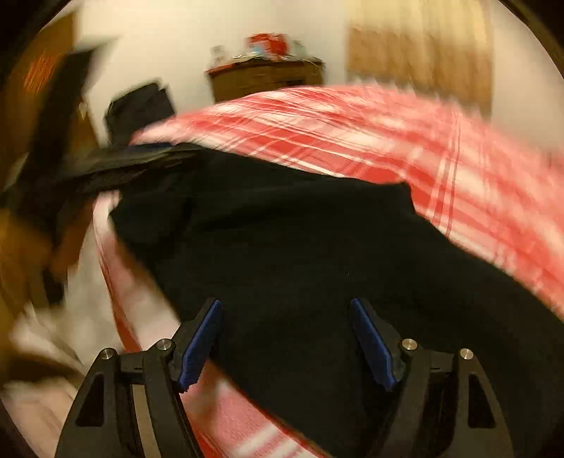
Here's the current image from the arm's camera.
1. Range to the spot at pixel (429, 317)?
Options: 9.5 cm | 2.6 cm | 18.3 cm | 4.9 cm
9.5 cm
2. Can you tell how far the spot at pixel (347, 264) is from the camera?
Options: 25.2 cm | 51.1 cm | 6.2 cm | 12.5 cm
12.5 cm
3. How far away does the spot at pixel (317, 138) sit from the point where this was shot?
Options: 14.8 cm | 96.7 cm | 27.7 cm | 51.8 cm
27.7 cm
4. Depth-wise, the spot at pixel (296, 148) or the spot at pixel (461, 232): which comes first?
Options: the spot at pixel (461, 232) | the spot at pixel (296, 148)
the spot at pixel (461, 232)
